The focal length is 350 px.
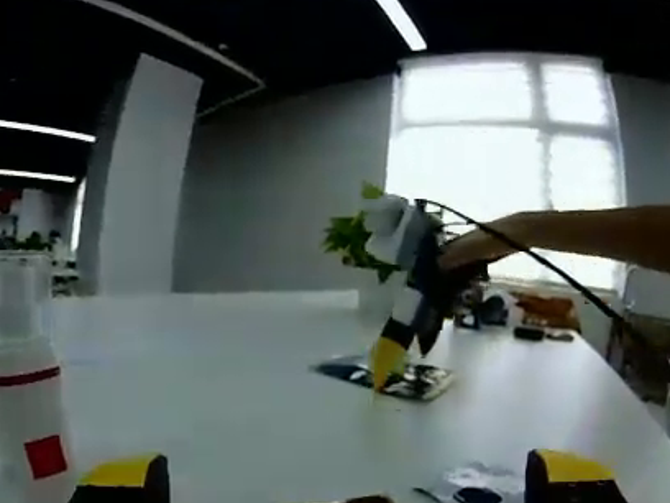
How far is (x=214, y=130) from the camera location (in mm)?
3621

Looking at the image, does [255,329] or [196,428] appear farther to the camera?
[255,329]

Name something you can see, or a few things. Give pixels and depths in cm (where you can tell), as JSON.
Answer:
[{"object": "dark printed sachet", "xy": [396, 382], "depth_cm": 35.3}, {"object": "white table", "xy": [240, 426], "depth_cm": 22.3}, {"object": "potted plant", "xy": [350, 239], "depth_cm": 99.5}, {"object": "red square label", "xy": [45, 457]}, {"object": "small silver sachet", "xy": [480, 497], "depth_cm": 14.3}]

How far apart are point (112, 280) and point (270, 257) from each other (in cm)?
135.0

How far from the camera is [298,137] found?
3.00m

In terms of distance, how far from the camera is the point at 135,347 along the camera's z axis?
38.3cm

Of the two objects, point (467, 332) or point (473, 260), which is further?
point (467, 332)

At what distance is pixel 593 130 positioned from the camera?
1.82m

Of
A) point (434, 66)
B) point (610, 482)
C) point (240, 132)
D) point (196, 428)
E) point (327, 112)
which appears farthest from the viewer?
point (240, 132)

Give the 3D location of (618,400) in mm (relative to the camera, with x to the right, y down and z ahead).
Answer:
(341, 163, 285)

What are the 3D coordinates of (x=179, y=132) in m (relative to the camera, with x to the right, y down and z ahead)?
(-1.319, -1.060, 2.677)

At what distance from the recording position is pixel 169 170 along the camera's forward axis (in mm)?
2637

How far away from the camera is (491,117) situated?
220.5cm

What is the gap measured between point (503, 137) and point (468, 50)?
0.82 metres

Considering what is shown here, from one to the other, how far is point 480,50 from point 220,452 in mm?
2951

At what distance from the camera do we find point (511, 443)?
0.21m

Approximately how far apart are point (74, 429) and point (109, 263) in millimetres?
2547

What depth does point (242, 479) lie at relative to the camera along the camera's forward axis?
0.518ft
